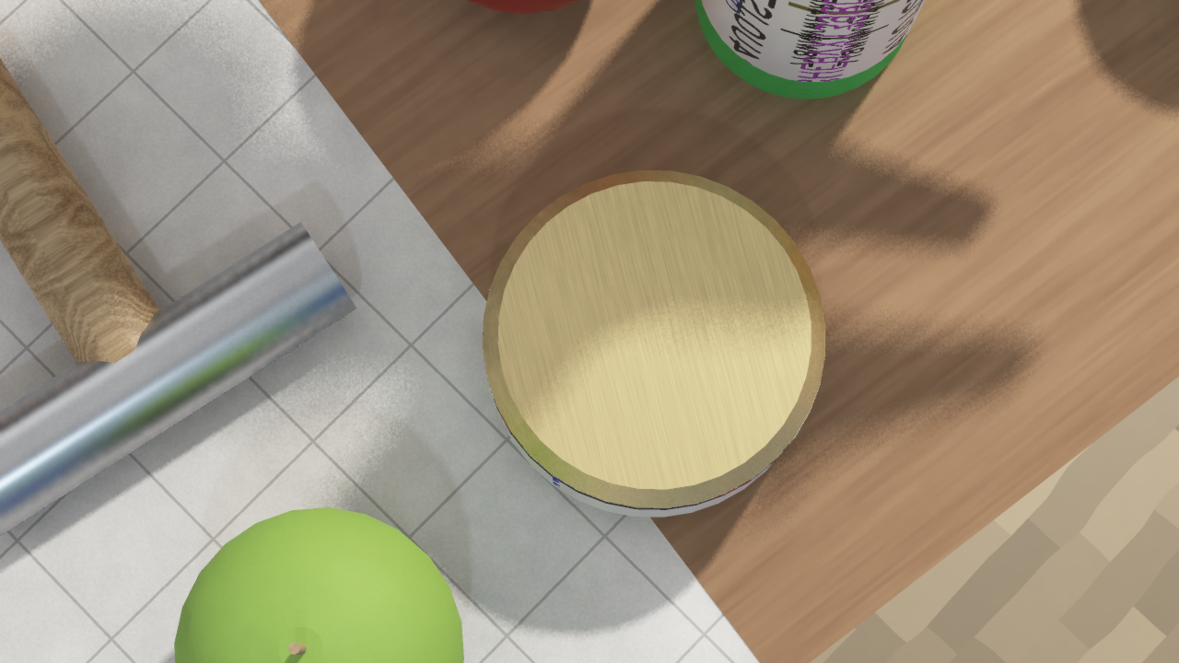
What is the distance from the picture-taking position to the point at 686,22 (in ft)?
1.680

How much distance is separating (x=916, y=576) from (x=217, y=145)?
0.714 ft

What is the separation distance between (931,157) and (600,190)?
9.8cm

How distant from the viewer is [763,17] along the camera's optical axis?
0.460m

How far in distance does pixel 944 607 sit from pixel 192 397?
717 millimetres

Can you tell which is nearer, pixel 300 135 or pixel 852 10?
pixel 852 10

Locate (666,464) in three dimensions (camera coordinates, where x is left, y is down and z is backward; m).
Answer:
(-0.019, 0.032, -0.455)

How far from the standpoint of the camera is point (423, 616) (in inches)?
16.98

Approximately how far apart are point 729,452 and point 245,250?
143 millimetres

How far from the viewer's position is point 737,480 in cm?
45.7

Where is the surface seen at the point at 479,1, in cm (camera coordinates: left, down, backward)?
(2.8, -8.5, -48.4)

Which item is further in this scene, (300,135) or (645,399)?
(300,135)

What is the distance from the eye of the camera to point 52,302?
1.557 ft

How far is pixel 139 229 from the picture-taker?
501 millimetres

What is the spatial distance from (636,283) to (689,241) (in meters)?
0.017

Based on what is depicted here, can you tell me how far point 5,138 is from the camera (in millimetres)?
480

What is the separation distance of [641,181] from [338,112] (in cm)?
9.3

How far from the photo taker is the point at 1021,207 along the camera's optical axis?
503 millimetres

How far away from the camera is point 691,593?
0.484 metres

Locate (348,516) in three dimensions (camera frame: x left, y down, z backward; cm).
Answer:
(5.7, 4.4, -44.5)

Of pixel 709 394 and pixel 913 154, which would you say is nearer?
pixel 709 394
